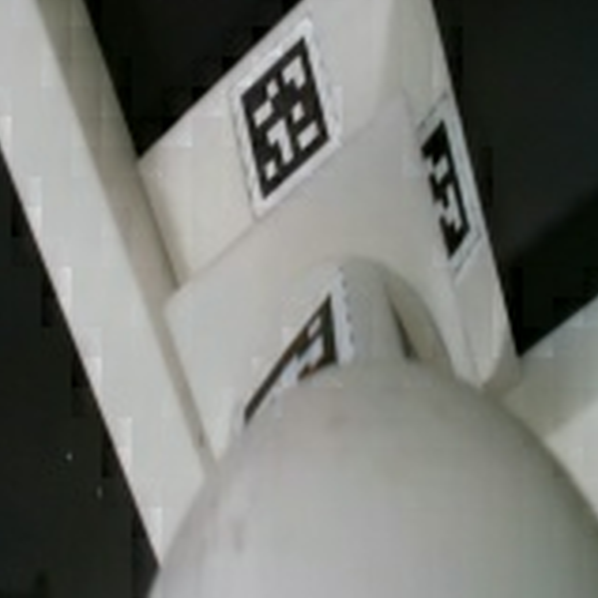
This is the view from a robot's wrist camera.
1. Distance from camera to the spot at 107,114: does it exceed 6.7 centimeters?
yes
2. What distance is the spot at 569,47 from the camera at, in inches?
The camera is 6.8 inches from the spot at 569,47.
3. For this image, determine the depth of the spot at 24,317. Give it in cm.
The spot at 24,317 sits about 19.3 centimeters away.
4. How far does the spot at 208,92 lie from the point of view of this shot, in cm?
Depth: 17.1 centimeters.
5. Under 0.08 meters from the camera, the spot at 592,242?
no
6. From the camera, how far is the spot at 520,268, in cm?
18.6 centimeters or so.
